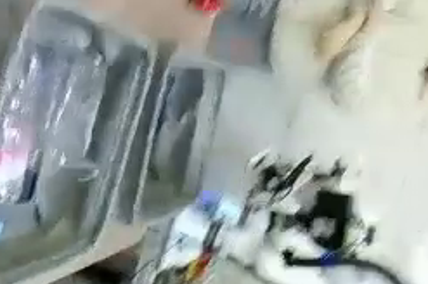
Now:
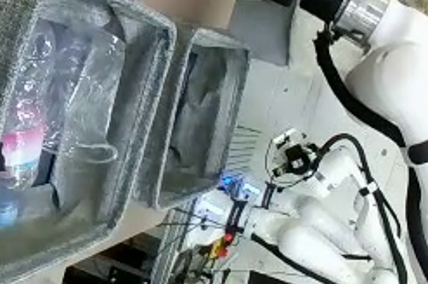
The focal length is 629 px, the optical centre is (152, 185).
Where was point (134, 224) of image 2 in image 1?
[114, 240]
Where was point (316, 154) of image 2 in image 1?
[291, 174]
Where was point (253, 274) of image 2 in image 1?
out of view
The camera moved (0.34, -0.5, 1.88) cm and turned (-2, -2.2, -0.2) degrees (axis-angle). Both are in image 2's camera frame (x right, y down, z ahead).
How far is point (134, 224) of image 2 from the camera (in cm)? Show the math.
Same point in image 1: (114, 240)
Lens distortion: small
Without the rotation = (114, 240) rotated by (2, 2.2, 0.2) degrees = (138, 218)
Shift in y = 218 - 224 = -6 px, too small to triangulate
Depth ≈ 95.7 cm
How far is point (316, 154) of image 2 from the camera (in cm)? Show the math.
Same point in image 1: (291, 174)
Lens distortion: small
Without the rotation = (291, 174) rotated by (2, 2.2, 0.2) degrees = (317, 152)
Shift in y = 152 - 154 = -2 px, too small to triangulate
Depth ≈ 196.5 cm
